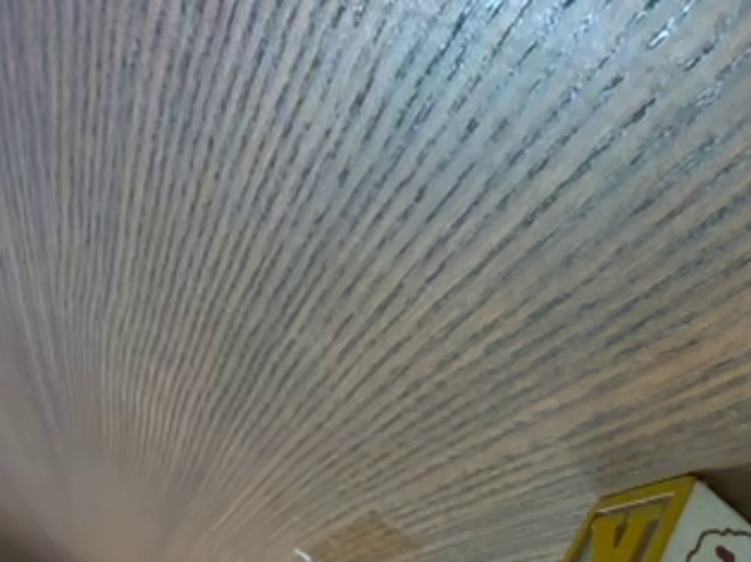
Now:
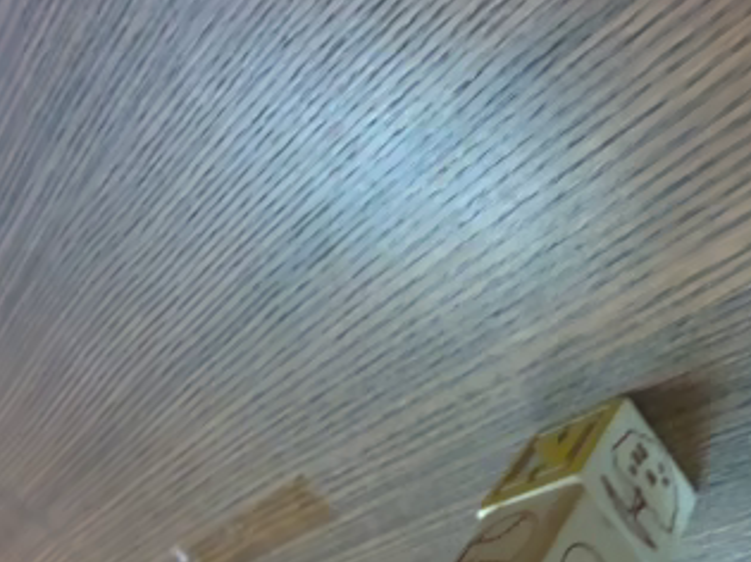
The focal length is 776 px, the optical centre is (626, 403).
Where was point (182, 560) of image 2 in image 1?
[307, 559]
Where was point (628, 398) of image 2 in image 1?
[700, 480]
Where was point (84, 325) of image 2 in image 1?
[124, 372]
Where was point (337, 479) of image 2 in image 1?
[407, 517]
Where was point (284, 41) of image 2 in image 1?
[129, 67]
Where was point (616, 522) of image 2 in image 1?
out of view
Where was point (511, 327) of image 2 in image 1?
[531, 395]
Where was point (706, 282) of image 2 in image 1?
out of view
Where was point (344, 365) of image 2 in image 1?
[368, 421]
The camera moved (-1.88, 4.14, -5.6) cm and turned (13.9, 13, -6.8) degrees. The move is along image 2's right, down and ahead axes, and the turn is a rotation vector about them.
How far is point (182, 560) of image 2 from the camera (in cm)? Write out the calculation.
Match in image 1: (307, 559)
Lens distortion: small
Without the rotation = (307, 559) rotated by (-13.9, -13, 6.8) degrees = (1, 747)
Parallax in y = 747 - 560 = 187 px
Pixels from centre = 747 - 403 = 344 px
Depth = (focal length * move down - pixels from centre * move ahead) / parallax = (776 * 4.14 - 344 * (-5.6)) / 187 = (3212.64 - (-1926.4)) / 187 = 5139.04 / 187 = 27.5 cm
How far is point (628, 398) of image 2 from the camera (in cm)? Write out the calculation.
Match in image 1: (700, 480)
Lens distortion: small
Without the rotation = (700, 480) rotated by (-13.9, -13, 6.8) degrees = (500, 678)
Parallax in y = 678 - 398 = 280 px
Pixels from centre = 678 - 403 = 275 px
Depth = (focal length * move down - pixels from centre * move ahead) / parallax = (776 * 4.14 - 275 * (-5.6)) / 280 = (3212.64 - (-1540)) / 280 = 4752.64 / 280 = 17.0 cm
